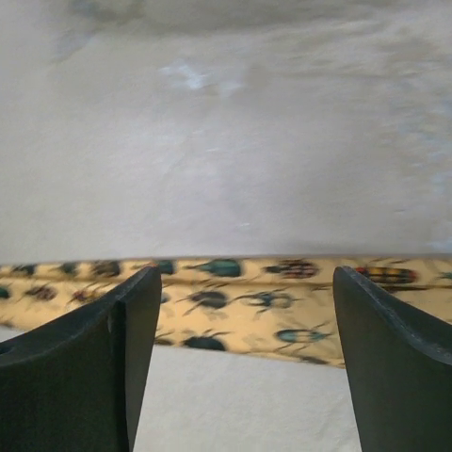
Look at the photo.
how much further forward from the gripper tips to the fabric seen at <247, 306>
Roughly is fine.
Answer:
2 centimeters
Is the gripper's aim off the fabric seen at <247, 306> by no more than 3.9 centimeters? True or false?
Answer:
false
